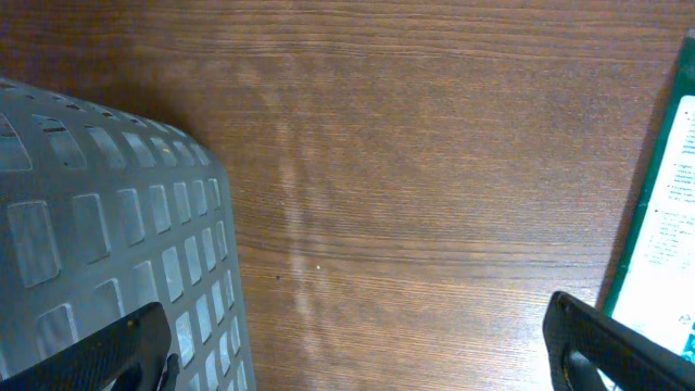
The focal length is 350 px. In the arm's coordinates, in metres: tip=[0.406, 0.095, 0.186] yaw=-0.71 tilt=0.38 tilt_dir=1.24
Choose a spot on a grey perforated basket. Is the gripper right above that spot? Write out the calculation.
Grey perforated basket: at (98, 217)
Where the gripper would land: (381, 212)
Error right in the picture ≈ -0.106 m
Error up in the picture ≈ 0.019 m
Picture right, in the arm's axes = (cos(yaw), sin(yaw)) = (cos(-0.71), sin(-0.71)) = (0.758, -0.652)
Picture up, in the arm's axes = (-sin(yaw), cos(yaw)) = (0.652, 0.758)
Move = error right × picture right + error up × picture up = -0.106 × (0.758, -0.652) + 0.019 × (0.652, 0.758) = (-0.068, 0.084) m
New position = tip + move = (0.406, 0.095) + (-0.068, 0.084) = (0.338, 0.179) m
Distance to move = √((-0.068)² + 0.084²) = 0.108 m
Lined up (within 0.02 m)? 0.108 ≥ 0.02, so no
